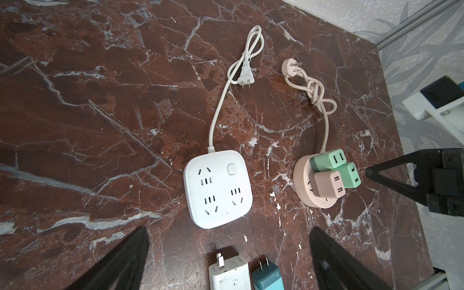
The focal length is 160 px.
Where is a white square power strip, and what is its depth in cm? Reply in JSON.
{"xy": [216, 179], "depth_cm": 24.2}
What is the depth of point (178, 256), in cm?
23.0
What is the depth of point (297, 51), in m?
0.420
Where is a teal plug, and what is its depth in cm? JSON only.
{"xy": [348, 171], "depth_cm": 29.1}
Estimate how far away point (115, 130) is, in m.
0.231
